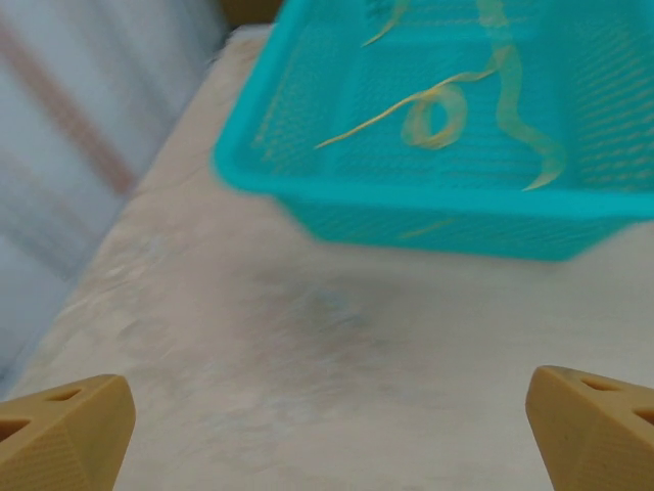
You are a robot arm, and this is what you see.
Looking through the camera, pixel <438, 399> is about nine inches away.
The camera's distance to pixel <308, 18> comes out to thirteen inches.
The distance from pixel <308, 18> to pixel <434, 103> is five inches.
Between pixel <500, 38> and pixel <423, 349>, the more distant from the lens is pixel <500, 38>.
